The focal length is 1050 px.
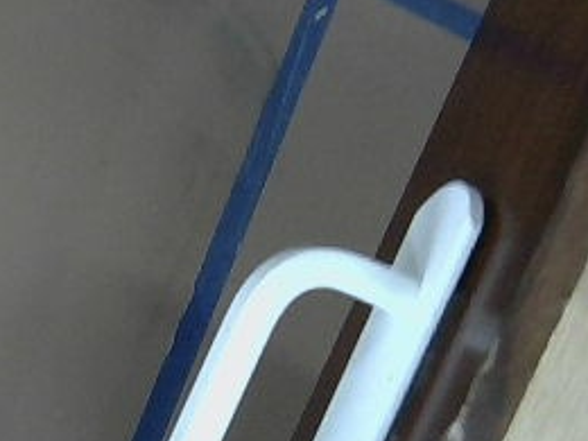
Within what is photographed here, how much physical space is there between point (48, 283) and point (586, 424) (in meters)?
0.169

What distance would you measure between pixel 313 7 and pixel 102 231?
0.100 metres

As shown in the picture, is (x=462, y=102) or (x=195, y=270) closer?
(x=462, y=102)

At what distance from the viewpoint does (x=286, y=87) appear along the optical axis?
1.159 feet

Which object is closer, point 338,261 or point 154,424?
point 338,261

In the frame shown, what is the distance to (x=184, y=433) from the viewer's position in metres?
0.200

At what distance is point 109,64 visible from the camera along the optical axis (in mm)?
334

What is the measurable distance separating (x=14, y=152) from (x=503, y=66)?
0.530 feet

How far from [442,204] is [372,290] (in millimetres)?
22

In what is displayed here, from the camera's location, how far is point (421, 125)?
1.214ft

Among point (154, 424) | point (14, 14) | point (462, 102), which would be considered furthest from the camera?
point (154, 424)

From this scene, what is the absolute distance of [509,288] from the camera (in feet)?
0.599

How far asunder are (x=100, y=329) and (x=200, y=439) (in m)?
0.147

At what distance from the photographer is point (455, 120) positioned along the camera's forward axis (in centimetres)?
24.4

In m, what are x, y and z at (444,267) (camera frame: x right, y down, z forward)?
(0.027, 0.009, 0.199)

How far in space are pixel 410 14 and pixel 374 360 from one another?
0.188 metres

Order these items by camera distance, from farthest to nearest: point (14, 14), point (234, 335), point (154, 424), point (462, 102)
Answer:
point (154, 424) → point (14, 14) → point (462, 102) → point (234, 335)

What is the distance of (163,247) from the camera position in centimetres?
34.3

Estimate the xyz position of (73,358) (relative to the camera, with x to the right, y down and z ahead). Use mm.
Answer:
(-72, 45, 336)

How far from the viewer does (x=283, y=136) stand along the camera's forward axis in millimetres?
354

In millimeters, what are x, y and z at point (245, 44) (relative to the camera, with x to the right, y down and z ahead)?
(-16, -57, 347)

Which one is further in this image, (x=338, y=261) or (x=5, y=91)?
(x=5, y=91)

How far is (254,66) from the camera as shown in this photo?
34.9cm
